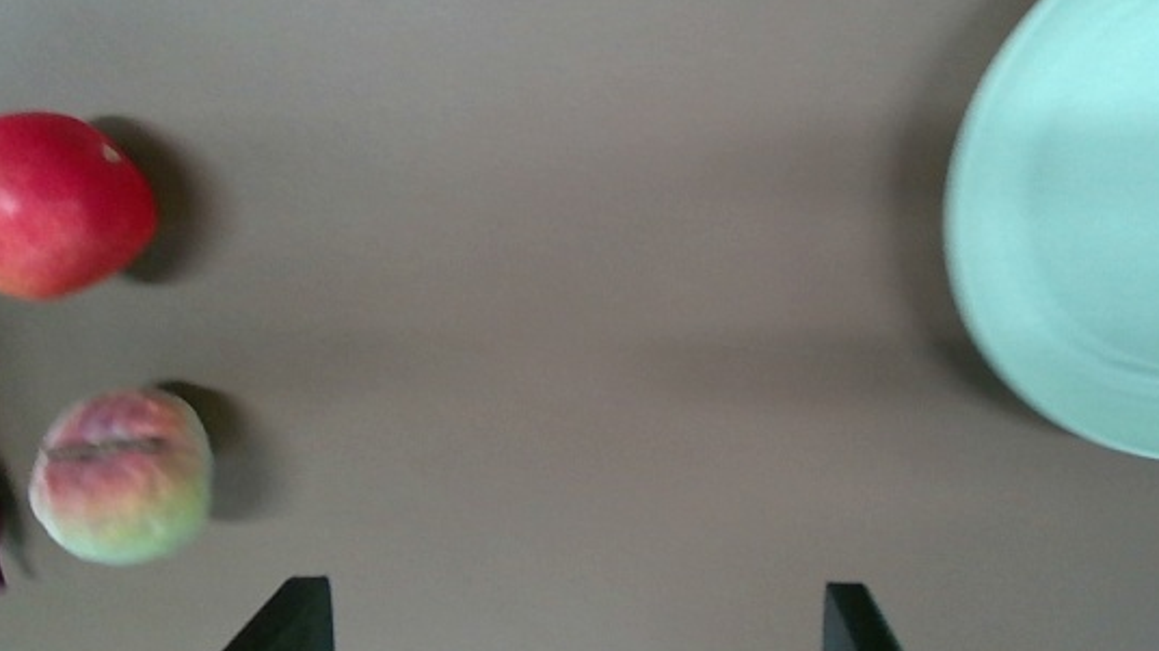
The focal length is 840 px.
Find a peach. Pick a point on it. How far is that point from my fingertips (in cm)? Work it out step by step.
Where the fingertips would meet: at (586, 602), depth ≈ 16.4 cm
Peach: at (124, 468), depth ≈ 37.3 cm
Ahead = object depth - fingertip depth = 37.3 - 16.4 = 20.9 cm
Right of the fingertips ≈ -22.2 cm
Down from the fingertips ≈ 1.7 cm
Total distance = √(ahead² + right² + down²) = √(20.9² + (-22.2)² + 1.7²) = 30.5 cm
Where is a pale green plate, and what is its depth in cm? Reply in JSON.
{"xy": [1138, 202], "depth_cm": 33.6}
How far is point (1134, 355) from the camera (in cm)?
35.3
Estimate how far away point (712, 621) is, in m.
0.429
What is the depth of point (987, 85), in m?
0.313
